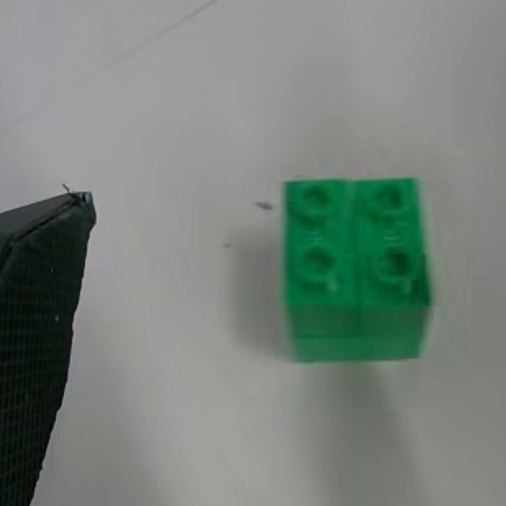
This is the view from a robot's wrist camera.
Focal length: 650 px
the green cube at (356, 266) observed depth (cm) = 13.9
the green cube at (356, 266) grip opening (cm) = 3.1
